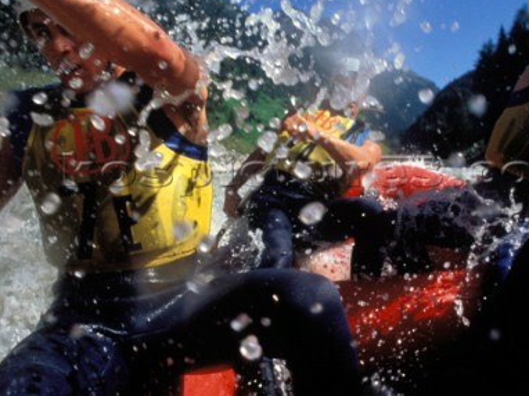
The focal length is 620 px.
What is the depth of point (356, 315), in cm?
175.6
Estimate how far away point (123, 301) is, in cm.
139.7
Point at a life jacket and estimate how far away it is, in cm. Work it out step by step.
Pixel: (114, 184)
Endpoints: (21, 97), (197, 244)
Size in the image = √((197 - 21)² + (244 - 97)²) = 229 px
True size ≈ 52.2 cm
Distance from the camera = focal length · true size / size in the image = 620 · 52.2 / 229 = 141.3 cm
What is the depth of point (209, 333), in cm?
140.8
